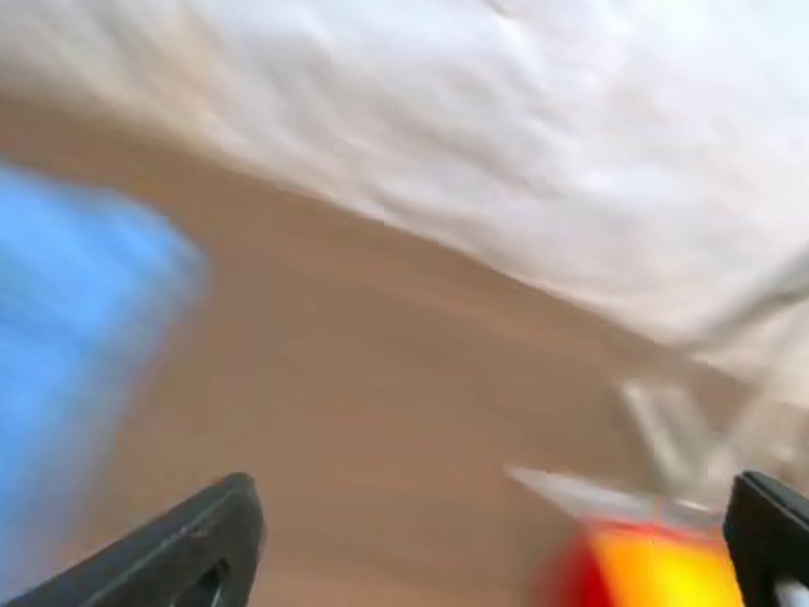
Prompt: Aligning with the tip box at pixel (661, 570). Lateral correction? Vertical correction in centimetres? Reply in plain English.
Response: About 9.2 centimeters right and 19.3 centimeters down.

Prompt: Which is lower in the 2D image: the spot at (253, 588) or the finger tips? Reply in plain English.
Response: In the 2D image, the spot at (253, 588) appears lower than the finger tips.

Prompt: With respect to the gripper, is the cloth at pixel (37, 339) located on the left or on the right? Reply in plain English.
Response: Left, judging by the image.

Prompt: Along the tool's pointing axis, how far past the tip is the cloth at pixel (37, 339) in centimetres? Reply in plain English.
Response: Close to 14.8 centimeters.

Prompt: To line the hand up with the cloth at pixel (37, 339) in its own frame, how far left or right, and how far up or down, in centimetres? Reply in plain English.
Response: Move the gripper 23.0 centimeters left and 6.1 centimeters down.

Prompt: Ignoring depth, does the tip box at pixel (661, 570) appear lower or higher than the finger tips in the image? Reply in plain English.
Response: In the image, the tip box at pixel (661, 570) appears lower than the finger tips.

